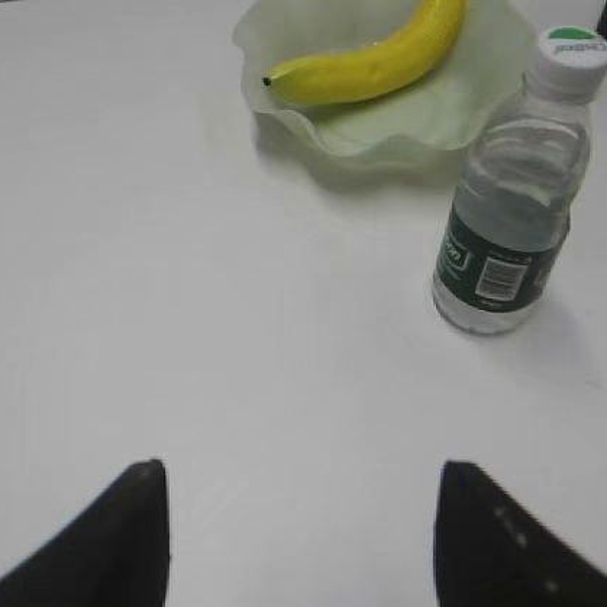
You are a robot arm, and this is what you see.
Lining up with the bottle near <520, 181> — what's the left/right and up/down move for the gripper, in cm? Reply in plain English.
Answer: Depth aside, aligning with the bottle near <520, 181> needs a move of 10.4 centimetres to the right and 1.5 centimetres up.
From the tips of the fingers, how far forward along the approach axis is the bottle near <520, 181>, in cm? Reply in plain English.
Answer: Counting only the direction the gripper points, the bottle near <520, 181> is ahead of the jaw tips by 22.7 centimetres.
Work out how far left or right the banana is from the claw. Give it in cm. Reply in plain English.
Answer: The side offset from the fingertips to the banana works out to 5.9 centimetres to the right.
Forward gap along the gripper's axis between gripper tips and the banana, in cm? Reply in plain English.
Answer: The along-axis distance from the fingertips to the banana works out to 44.2 centimetres.
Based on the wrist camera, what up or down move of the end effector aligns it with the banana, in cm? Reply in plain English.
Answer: Aligning the fingers with the banana, as seen in the wrist camera, takes a vertical move of 5.6 centimetres up.
